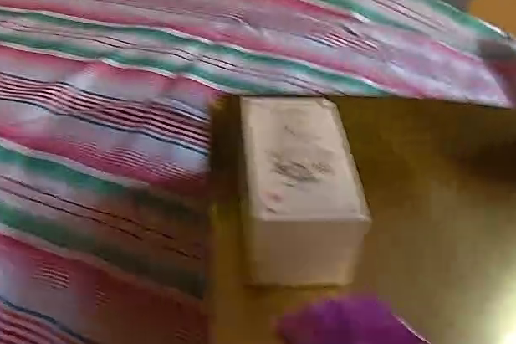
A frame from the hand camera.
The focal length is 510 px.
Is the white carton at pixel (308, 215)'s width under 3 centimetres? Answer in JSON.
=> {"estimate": false}
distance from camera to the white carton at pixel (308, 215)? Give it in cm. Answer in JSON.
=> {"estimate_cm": 23.2}
